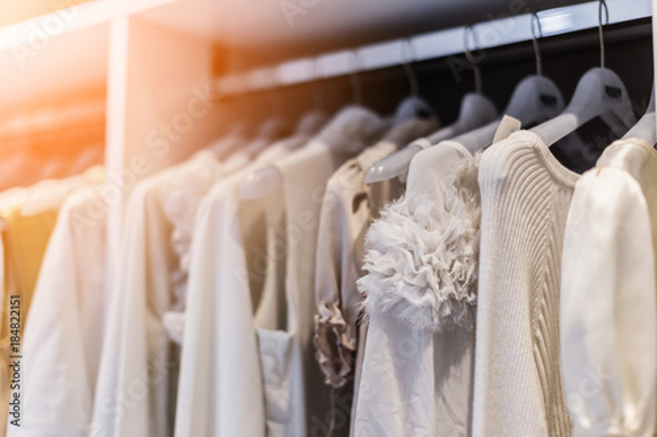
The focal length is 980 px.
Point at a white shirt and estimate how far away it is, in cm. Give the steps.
Location: (421, 302)
Opposite edges: (407, 433), (439, 145)
Apparent size = √((439 − 407)² + (433 − 145)²) = 290 px
Actual size ≈ 34.9 cm
Depth = focal length × actual size ÷ apparent size = 980 × 34.9 ÷ 290 = 117.9 cm
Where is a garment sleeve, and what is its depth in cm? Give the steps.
Location: (334, 288)
Opposite edges: (334, 385), (339, 172)
Apparent size = √((339 − 334)² + (385 − 172)²) = 213 px
Actual size ≈ 28.5 cm
Depth = focal length × actual size ÷ apparent size = 980 × 28.5 ÷ 213 = 131.1 cm
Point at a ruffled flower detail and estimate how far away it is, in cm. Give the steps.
Location: (427, 256)
Opposite edges: (404, 320), (476, 155)
Apparent size = √((476 − 404)² + (320 − 155)²) = 180 px
Actual size ≈ 21.4 cm
Depth = focal length × actual size ÷ apparent size = 980 × 21.4 ÷ 180 = 116.5 cm
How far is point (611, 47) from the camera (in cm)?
142.1
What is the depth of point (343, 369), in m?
1.299
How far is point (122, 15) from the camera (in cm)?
144.0
